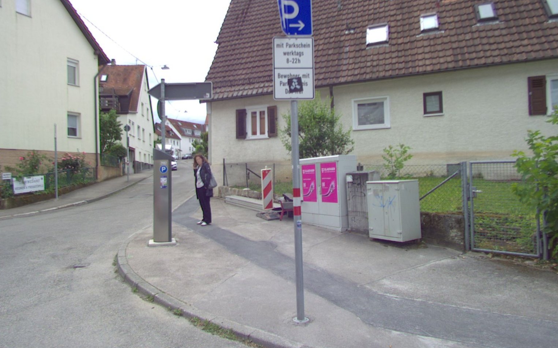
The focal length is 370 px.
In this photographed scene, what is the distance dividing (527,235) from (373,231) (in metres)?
2.46

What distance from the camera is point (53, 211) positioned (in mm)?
12932

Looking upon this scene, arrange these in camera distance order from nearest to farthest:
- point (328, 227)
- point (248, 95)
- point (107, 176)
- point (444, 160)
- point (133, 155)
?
point (328, 227) → point (444, 160) → point (248, 95) → point (107, 176) → point (133, 155)

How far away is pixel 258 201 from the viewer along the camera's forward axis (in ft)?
37.8

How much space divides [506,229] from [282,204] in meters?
5.19

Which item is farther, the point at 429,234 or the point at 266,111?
the point at 266,111

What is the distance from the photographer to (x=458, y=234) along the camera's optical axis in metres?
6.27

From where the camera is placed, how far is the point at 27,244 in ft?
24.9

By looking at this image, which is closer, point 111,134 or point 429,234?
point 429,234

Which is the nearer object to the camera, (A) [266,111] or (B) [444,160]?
(B) [444,160]

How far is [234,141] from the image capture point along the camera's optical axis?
14298 mm

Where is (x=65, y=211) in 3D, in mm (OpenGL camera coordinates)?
(-7989, -1388, -13211)

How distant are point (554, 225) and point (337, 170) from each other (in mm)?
3514

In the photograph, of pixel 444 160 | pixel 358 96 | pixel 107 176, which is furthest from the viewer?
pixel 107 176

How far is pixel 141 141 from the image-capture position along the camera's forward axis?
131 feet

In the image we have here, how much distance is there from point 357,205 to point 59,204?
42.2ft

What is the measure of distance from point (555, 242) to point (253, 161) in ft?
32.4

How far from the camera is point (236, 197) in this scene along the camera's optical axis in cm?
1289

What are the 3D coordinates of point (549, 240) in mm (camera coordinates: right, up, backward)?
(3867, -921, -5566)

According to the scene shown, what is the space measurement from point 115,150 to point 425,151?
27678 mm

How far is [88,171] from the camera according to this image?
20163 mm

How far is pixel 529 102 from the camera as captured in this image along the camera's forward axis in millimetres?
11349

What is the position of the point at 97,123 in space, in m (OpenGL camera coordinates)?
(-11.29, 3.03, -21.89)
